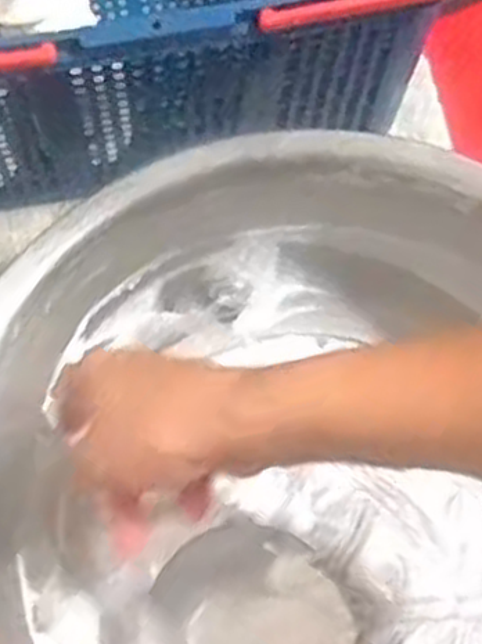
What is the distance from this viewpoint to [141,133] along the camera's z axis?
57.4 centimetres

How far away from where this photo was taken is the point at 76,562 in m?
0.548

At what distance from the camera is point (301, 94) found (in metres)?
0.554

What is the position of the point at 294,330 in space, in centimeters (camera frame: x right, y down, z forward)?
(3.0, 0.4, 60.2)

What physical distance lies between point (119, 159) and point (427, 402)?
28.5cm

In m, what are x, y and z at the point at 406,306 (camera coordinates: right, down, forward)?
(0.091, -0.009, 0.593)

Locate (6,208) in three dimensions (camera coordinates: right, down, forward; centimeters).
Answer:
(-14.3, -6.9, 63.0)

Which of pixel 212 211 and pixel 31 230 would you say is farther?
pixel 31 230

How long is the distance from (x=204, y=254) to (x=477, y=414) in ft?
0.776

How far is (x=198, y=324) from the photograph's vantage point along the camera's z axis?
59.5 cm

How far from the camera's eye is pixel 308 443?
394 mm

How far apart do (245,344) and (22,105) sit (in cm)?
18.2

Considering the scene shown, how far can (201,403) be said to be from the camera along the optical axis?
1.318ft

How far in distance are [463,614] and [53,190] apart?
321mm

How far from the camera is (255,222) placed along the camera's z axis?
1.818ft

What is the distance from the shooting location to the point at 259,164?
1.701ft

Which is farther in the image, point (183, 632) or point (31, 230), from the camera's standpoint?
point (31, 230)

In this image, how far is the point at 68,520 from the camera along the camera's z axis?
1.804 feet

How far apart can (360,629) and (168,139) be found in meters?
0.275

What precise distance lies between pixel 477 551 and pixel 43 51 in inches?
13.30
